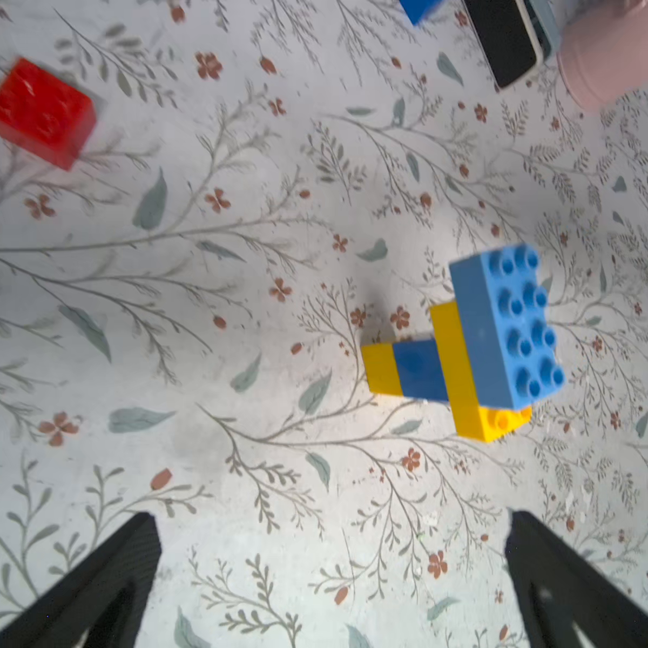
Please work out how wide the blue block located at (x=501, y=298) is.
3.5 cm.

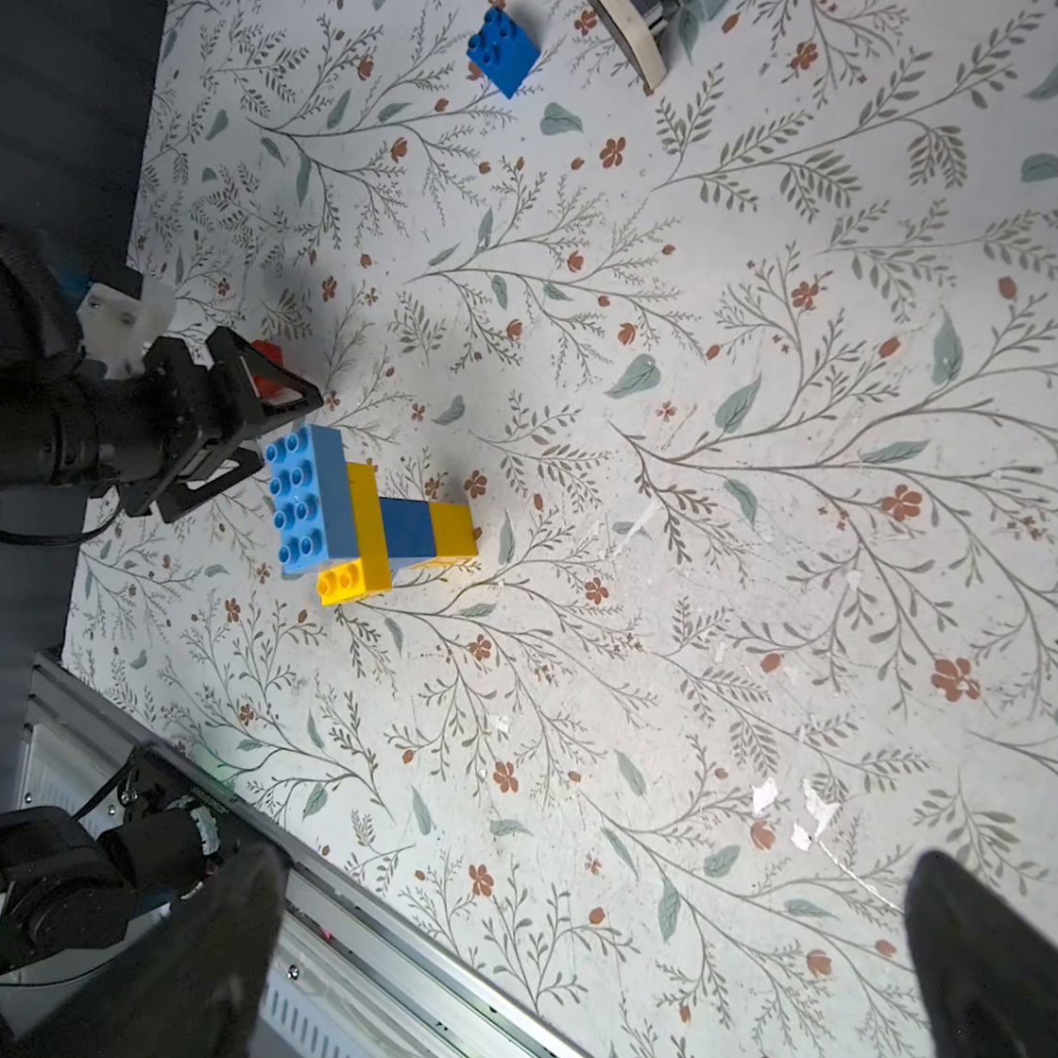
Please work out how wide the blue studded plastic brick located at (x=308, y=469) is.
3.7 cm.

